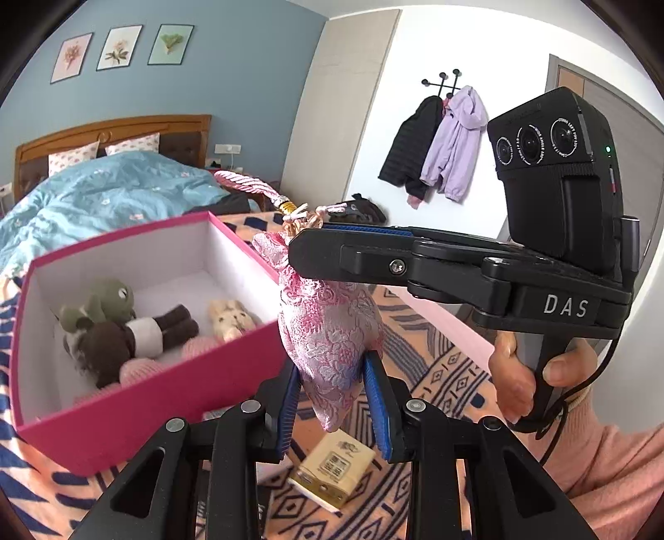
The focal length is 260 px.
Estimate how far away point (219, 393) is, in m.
0.200
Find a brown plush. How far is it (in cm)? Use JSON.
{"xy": [137, 332], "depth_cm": 20.8}
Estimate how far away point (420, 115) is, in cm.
123.8
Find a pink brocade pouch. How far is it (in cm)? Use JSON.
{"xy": [328, 328], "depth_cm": 10.4}
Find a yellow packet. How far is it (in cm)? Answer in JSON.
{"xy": [332, 470], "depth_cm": 18.8}
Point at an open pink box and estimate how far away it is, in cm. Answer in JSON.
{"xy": [137, 386], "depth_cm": 12.1}
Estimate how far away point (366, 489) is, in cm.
19.4
